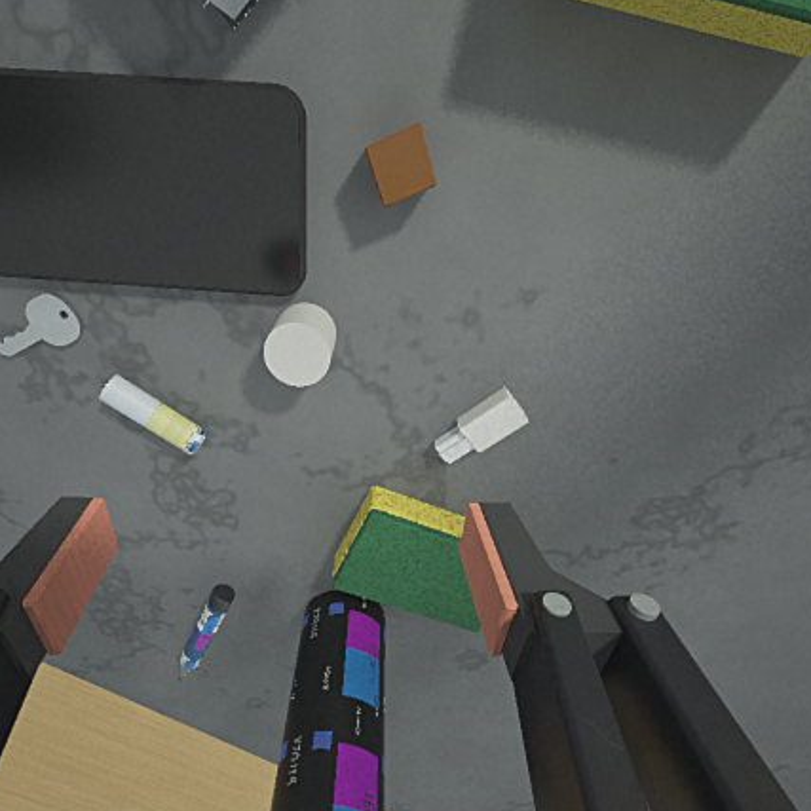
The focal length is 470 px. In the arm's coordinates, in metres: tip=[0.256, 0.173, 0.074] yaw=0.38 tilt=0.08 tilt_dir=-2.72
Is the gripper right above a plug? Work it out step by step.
Plug: at (483, 426)
Going straight down, the gripper lands at: (337, 336)
Gap right in the picture ≈ 0.069 m
Gap up in the picture ≈ -0.035 m
Picture right, in the arm's axes = (cos(yaw), sin(yaw)) = (cos(0.38), sin(0.38)) = (0.929, 0.371)
Picture up, in the arm's axes = (-sin(yaw), cos(yaw)) = (-0.371, 0.929)
Move = gap right · picture right + gap up · picture up = 0.069 · (0.929, 0.371) + (-0.035) · (-0.371, 0.929) = (0.077, -0.007) m
Goal = tip + move = (0.256, 0.173) + (0.077, -0.007) = (0.333, 0.166) m
Distance to move = √(0.077² + (-0.007)²) = 0.077 m
Lined up (within 0.02 m)? 0.077 ≥ 0.02, so no
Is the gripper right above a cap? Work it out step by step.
Cap: at (301, 344)
Going straight down, the gripper lands at: (337, 336)
Gap right in the picture ≈ -0.013 m
Gap up in the picture ≈ 0.006 m
Picture right, in the arm's axes = (cos(yaw), sin(yaw)) = (cos(0.38), sin(0.38)) = (0.929, 0.371)
Picture up, in the arm's axes = (-sin(yaw), cos(yaw)) = (-0.371, 0.929)
Move = gap right · picture right + gap up · picture up = -0.013 · (0.929, 0.371) + 0.006 · (-0.371, 0.929) = (-0.014, 0.001) m
Goal = tip + move = (0.256, 0.173) + (-0.014, 0.001) = (0.242, 0.174) m
Distance to move = √((-0.014)² + 0.001²) = 0.014 m
Lined up (within 0.02 m)? 0.014 < 0.02, so yes
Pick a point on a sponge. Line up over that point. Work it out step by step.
Sponge: at (407, 559)
Going straight down, the gripper lands at: (337, 336)
Gap right in the picture ≈ 0.040 m
Gap up in the picture ≈ -0.110 m
Picture right, in the arm's axes = (cos(yaw), sin(yaw)) = (cos(0.38), sin(0.38)) = (0.929, 0.371)
Picture up, in the arm's axes = (-sin(yaw), cos(yaw)) = (-0.371, 0.929)
Move = gap right · picture right + gap up · picture up = 0.040 · (0.929, 0.371) + (-0.110) · (-0.371, 0.929) = (0.078, -0.087) m
Goal = tip + move = (0.256, 0.173) + (0.078, -0.087) = (0.334, 0.086) m
Distance to move = √(0.078² + (-0.087)²) = 0.117 m
Lined up before moving (within 0.02 m)? 0.117 ≥ 0.02, so no
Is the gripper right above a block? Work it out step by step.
Block: at (401, 166)
Going straight down, the gripper lands at: (337, 336)
Gap right in the picture ≈ 0.023 m
Gap up in the picture ≈ 0.067 m
Picture right, in the arm's axes = (cos(yaw), sin(yaw)) = (cos(0.38), sin(0.38)) = (0.929, 0.371)
Picture up, in the arm's axes = (-sin(yaw), cos(yaw)) = (-0.371, 0.929)
Move = gap right · picture right + gap up · picture up = 0.023 · (0.929, 0.371) + 0.067 · (-0.371, 0.929) = (-0.003, 0.071) m
Goal = tip + move = (0.256, 0.173) + (-0.003, 0.071) = (0.253, 0.244) m
Distance to move = √((-0.003)² + 0.071²) = 0.071 m
Lined up (within 0.02 m)? 0.071 ≥ 0.02, so no
